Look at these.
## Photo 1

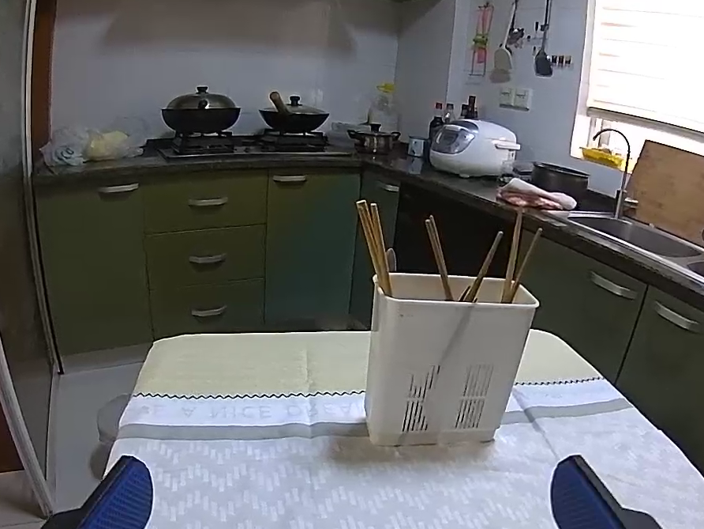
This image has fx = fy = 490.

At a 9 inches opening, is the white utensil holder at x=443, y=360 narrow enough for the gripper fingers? Yes
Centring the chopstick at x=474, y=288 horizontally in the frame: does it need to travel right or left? Left
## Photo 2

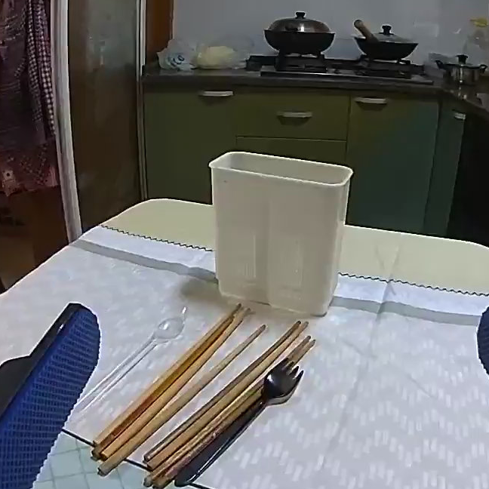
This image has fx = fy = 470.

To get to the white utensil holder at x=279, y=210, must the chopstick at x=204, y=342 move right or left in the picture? Right
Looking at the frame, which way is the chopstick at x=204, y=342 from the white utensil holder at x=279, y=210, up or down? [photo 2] Down
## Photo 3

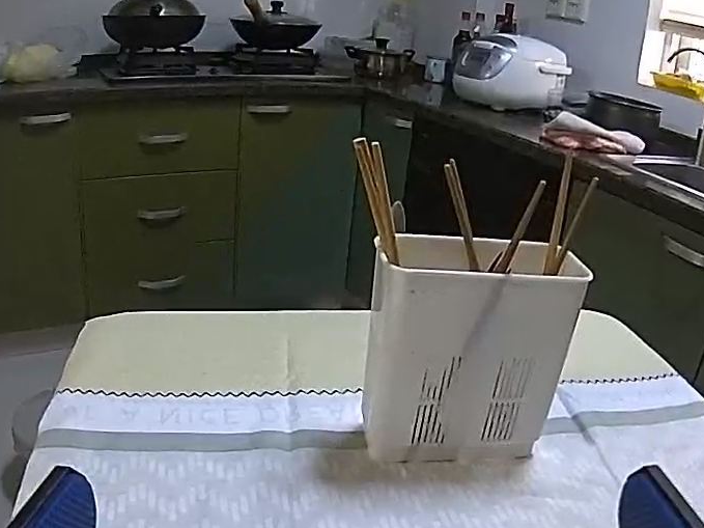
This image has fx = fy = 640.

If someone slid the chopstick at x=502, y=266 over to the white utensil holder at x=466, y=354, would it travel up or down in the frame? Down
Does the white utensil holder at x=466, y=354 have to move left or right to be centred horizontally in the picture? Left
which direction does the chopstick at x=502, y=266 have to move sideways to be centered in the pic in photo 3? Left
